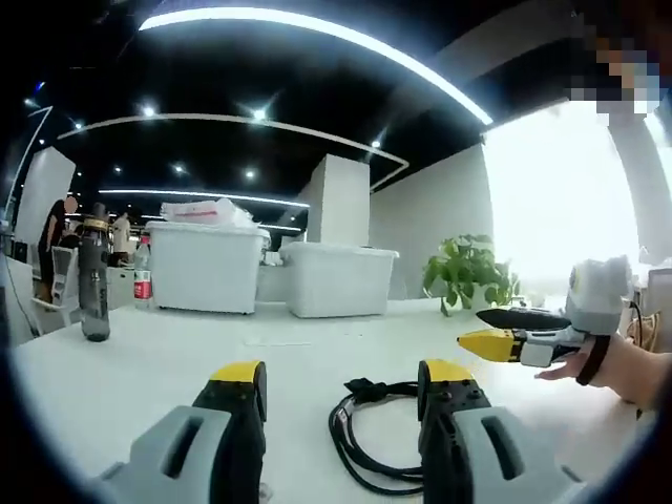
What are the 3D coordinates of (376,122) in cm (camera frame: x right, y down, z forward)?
(45.5, -183.2, 262.0)

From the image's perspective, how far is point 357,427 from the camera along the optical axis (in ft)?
0.561

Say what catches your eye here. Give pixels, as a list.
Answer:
- white desktop [158, 357]
- black cable [355, 454]

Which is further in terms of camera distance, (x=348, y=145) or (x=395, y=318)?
(x=348, y=145)

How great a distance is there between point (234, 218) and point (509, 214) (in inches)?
103.28

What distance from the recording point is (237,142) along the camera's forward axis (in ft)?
9.881

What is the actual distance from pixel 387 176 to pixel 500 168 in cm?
234.2

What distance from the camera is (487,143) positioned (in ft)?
7.191

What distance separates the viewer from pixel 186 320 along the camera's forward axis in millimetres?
477

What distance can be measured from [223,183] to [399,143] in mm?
3695

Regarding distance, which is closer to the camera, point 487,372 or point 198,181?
point 487,372

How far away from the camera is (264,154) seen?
3444 mm

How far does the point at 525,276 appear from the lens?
5.671 ft

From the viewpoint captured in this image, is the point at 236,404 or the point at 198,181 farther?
the point at 198,181

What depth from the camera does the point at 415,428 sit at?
0.161 meters

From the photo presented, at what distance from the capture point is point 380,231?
4.371m

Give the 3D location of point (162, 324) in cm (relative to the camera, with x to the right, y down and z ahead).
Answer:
(-44.7, 17.0, 39.1)

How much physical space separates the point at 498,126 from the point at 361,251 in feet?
9.162
